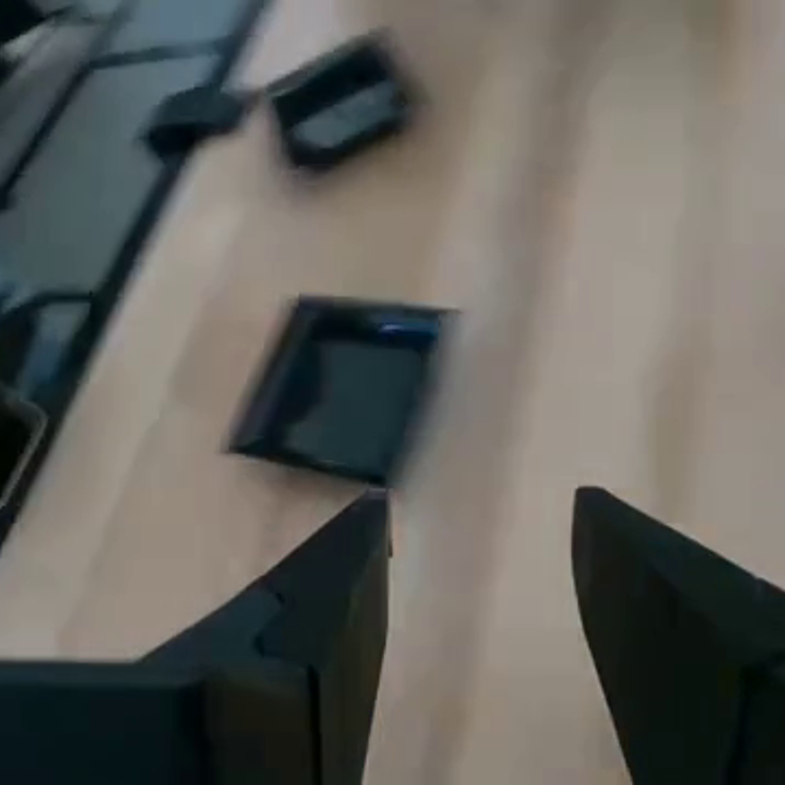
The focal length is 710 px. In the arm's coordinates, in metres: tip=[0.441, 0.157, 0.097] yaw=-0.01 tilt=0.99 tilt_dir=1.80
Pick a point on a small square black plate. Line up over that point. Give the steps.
Small square black plate: pixel (332, 411)
Where the gripper would land: (570, 653)
Gap right in the picture ≈ -0.067 m
Gap up in the picture ≈ 0.082 m
Picture right, in the arm's axes = (cos(yaw), sin(yaw)) = (cos(-0.01), sin(-0.01)) = (1.000, -0.010)
Picture up, in the arm's axes = (-sin(yaw), cos(yaw)) = (0.010, 1.000)
Move = gap right × picture right + gap up × picture up = -0.067 × (1.000, -0.010) + 0.082 × (0.010, 1.000) = (-0.066, 0.083) m
Goal = tip + move = (0.441, 0.157) + (-0.066, 0.083) = (0.375, 0.240) m
Length of the move = √((-0.066)² + 0.083²) = 0.106 m
Lined up before moving (within 0.02 m)? 0.106 ≥ 0.02, so no
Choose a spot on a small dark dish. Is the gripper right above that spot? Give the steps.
Small dark dish: pixel (343, 99)
Where the gripper would land: (570, 653)
Gap right in the picture ≈ -0.065 m
Gap up in the picture ≈ 0.235 m
Picture right, in the arm's axes = (cos(yaw), sin(yaw)) = (cos(-0.01), sin(-0.01)) = (1.000, -0.010)
Picture up, in the arm's axes = (-sin(yaw), cos(yaw)) = (0.010, 1.000)
Move = gap right × picture right + gap up × picture up = -0.065 × (1.000, -0.010) + 0.235 × (0.010, 1.000) = (-0.063, 0.236) m
Goal = tip + move = (0.441, 0.157) + (-0.063, 0.236) = (0.378, 0.393) m
Length of the move = √((-0.063)² + 0.236²) = 0.244 m
Lined up (within 0.02 m)? 0.244 ≥ 0.02, so no
